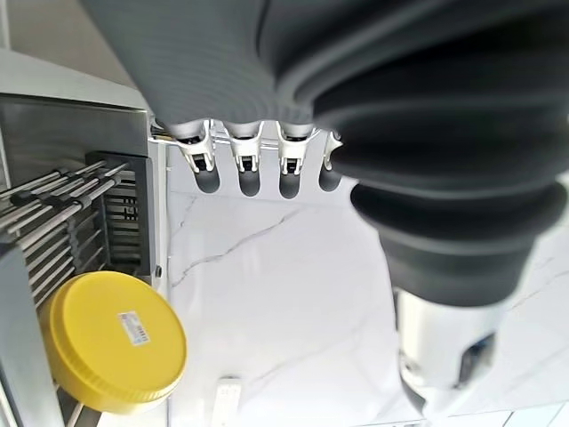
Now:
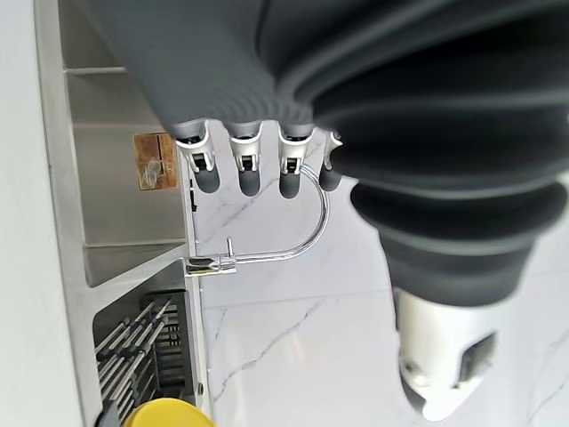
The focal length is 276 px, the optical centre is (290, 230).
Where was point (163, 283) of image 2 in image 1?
[118, 143]
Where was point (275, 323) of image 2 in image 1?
[247, 222]
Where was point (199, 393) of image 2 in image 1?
[156, 275]
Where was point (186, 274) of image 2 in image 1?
[150, 137]
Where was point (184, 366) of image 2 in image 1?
[141, 244]
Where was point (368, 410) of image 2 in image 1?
[320, 315]
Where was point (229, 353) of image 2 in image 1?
[193, 244]
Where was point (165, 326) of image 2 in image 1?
[120, 197]
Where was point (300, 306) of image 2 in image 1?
[277, 210]
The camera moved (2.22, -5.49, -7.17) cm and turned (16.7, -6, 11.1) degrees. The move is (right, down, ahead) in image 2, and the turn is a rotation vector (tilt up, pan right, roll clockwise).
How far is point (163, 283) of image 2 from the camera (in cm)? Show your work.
Match in image 1: (118, 143)
Lens distortion: small
Without the rotation = (118, 143) rotated by (-16.7, 6, -11.1) degrees = (155, 257)
Parallax in y = 257 - 283 = -26 px
Pixels from centre = 257 - 230 = 27 px
Depth = (focal length * move down - pixels from centre * move ahead) / parallax = (276 * (-5.49) - 27 * (-7.17)) / (-26) = (-1515.24 - (-193.59)) / (-26) = -1321.65 / (-26) = 50.8 cm
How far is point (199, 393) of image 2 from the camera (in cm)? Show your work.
Match in image 1: (156, 275)
Lens distortion: small
Without the rotation = (156, 275) rotated by (-16.7, 6, -11.1) degrees = (198, 385)
Parallax in y = 385 - 393 = -8 px, too small to triangulate
Depth ~ 56.4 cm
